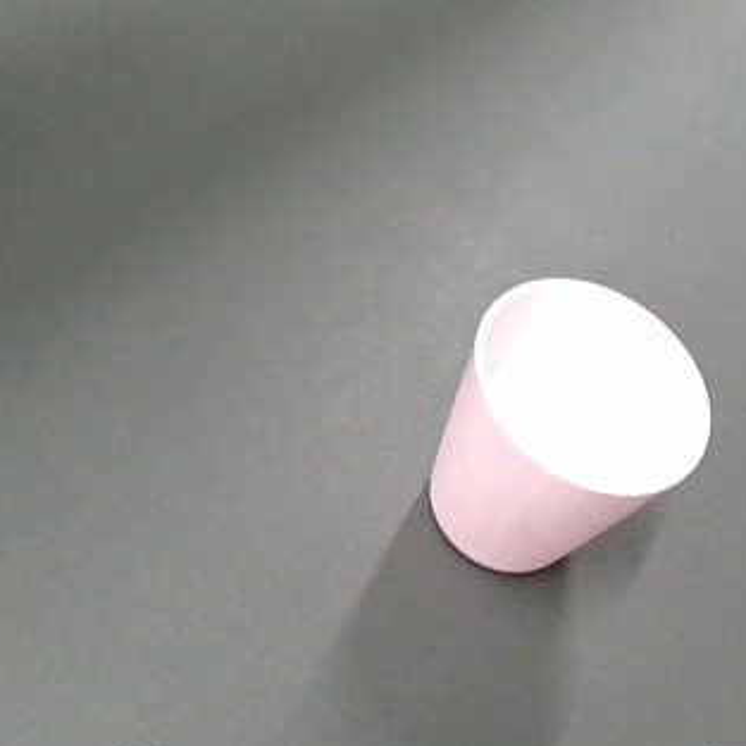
width of the pink cup?

Looks like 7.1 cm.

